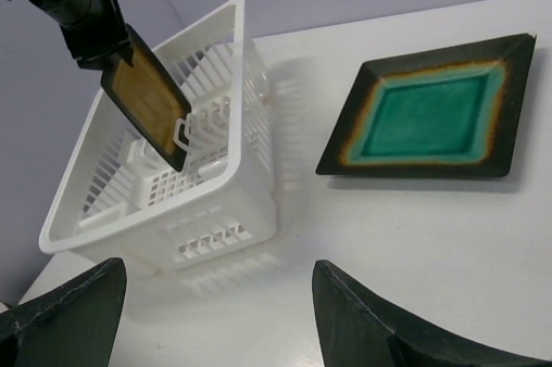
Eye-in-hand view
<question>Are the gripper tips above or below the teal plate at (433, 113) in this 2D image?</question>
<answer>below</answer>
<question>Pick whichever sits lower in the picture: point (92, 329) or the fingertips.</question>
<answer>point (92, 329)</answer>
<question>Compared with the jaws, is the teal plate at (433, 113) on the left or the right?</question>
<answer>right</answer>
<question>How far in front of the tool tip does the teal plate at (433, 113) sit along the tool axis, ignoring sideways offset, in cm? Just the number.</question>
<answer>33.0</answer>
